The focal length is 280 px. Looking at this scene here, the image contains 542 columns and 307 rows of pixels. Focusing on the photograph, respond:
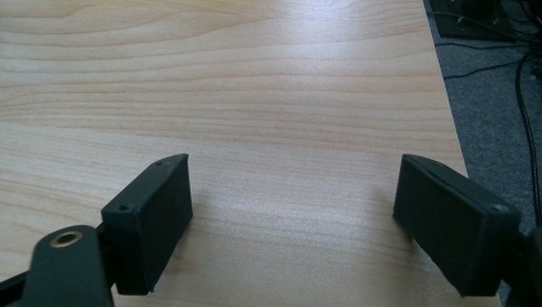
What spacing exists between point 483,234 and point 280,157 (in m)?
0.071

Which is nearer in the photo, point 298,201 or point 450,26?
point 298,201

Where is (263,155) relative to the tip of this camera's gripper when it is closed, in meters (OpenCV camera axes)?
(-0.011, -0.006, 0.003)

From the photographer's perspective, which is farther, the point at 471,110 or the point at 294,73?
the point at 471,110

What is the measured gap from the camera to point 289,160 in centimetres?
11.5

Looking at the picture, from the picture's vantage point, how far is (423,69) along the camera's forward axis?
0.459 ft

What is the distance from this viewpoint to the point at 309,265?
0.095m

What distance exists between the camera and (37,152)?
116mm

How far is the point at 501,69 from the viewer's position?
1.158 metres

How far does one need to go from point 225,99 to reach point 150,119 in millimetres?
35

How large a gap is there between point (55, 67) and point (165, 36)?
2.23 inches

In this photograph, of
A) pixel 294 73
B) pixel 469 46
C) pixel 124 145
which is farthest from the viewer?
pixel 469 46

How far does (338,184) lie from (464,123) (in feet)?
3.849

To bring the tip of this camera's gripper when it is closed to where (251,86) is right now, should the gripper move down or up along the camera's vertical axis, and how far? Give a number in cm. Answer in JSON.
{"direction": "up", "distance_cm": 3.9}

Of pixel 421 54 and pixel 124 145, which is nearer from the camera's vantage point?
pixel 124 145

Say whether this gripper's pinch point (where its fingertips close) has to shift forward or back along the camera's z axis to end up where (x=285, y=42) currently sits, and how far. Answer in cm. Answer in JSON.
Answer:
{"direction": "forward", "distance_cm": 3.7}

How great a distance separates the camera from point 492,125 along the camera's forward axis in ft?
3.373

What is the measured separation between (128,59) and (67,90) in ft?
0.105

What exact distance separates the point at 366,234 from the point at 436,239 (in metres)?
0.030

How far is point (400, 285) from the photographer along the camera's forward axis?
0.092 meters

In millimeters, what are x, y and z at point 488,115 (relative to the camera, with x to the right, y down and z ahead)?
(833, -143, 1050)

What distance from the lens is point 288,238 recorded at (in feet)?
0.326

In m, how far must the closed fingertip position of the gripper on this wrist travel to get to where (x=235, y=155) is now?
0.024

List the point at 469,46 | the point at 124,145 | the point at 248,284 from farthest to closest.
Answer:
the point at 469,46
the point at 124,145
the point at 248,284

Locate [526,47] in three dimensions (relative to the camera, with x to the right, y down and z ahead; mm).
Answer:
(1126, -464, 1217)

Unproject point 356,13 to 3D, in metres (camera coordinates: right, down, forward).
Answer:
(0.050, -0.082, 0.161)

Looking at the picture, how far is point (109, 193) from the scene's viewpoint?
0.352 feet
